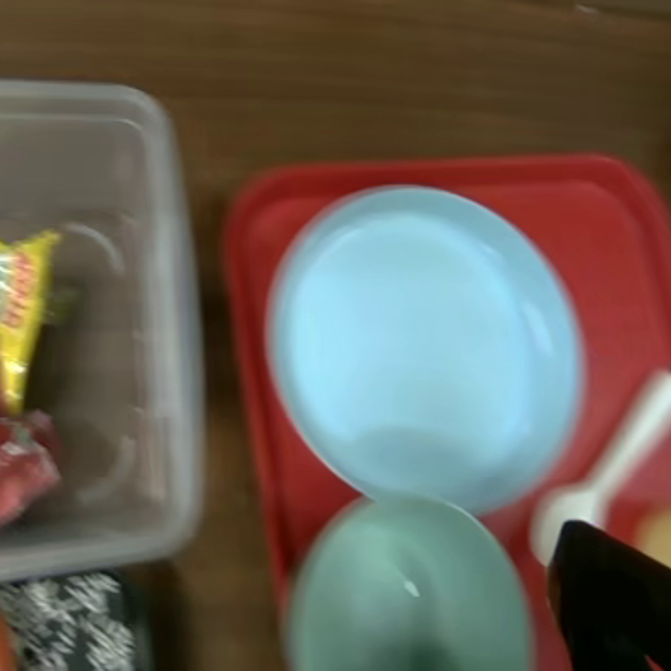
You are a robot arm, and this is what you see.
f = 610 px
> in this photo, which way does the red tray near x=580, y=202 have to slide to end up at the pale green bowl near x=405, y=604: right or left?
left
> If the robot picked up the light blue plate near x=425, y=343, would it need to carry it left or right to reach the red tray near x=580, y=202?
right
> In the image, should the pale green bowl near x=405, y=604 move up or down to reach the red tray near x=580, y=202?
up
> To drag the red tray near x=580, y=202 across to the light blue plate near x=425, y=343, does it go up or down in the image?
down
